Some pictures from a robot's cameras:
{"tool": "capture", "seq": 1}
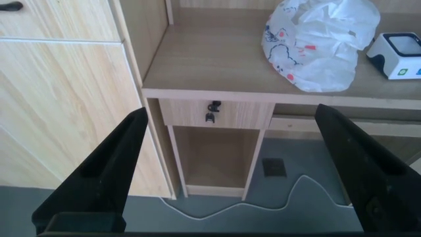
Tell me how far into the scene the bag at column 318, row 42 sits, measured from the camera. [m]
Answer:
0.419
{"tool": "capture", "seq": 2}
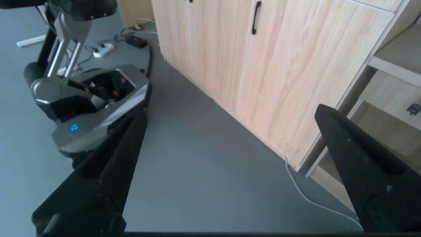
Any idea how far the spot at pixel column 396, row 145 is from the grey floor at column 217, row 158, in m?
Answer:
0.817
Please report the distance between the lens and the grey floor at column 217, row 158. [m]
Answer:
1.096
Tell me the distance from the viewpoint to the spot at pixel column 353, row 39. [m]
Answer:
0.597
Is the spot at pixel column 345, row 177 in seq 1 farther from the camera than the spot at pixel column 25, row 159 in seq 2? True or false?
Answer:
False.
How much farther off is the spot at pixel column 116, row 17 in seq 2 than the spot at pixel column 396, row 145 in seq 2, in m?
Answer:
0.925
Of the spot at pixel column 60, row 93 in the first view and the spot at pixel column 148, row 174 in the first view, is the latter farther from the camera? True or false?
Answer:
True.
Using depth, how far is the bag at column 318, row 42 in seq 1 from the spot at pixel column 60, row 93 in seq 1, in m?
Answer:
0.567
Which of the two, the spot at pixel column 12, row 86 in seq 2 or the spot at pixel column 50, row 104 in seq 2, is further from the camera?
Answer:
spot at pixel column 12, row 86 in seq 2
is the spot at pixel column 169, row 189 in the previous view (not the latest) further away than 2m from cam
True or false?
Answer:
False.
